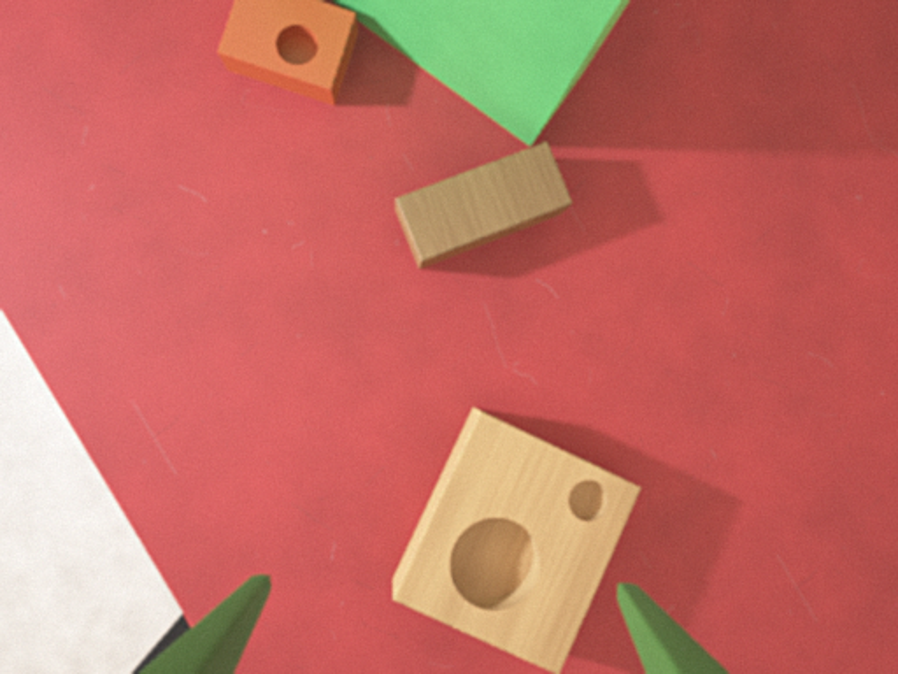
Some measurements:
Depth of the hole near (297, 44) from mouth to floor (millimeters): 12
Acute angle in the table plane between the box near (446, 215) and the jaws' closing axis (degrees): 23
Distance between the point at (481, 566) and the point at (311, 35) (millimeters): 299
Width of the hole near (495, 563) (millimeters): 47
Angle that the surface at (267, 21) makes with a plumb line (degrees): 90
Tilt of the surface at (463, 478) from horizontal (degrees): 1
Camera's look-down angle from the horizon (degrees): 84
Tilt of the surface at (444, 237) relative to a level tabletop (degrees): 0
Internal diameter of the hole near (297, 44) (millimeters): 22
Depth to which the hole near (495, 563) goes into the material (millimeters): 18
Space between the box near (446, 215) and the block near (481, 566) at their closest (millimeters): 83
